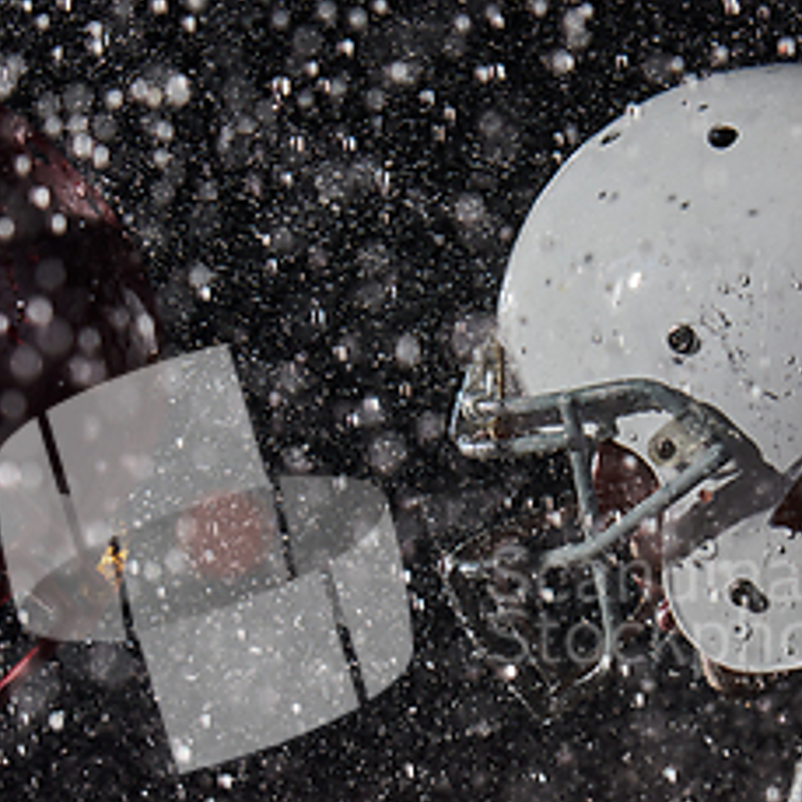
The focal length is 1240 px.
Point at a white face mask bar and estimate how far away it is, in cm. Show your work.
Pixel: (600, 537)
Edges: (509, 681), (639, 379)
Apparent size = sqrt((639 - 509)**2 + (681 - 379)**2) = 329 px
Actual size ~ 15.2 cm
Distance from the camera = focal length * actual size / apparent size = 1240 * 15.2 / 329 = 57.3 cm
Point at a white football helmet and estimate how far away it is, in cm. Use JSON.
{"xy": [793, 341], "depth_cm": 54.1}
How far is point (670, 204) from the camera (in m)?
0.558
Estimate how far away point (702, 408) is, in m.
0.549
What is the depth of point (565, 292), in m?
0.580
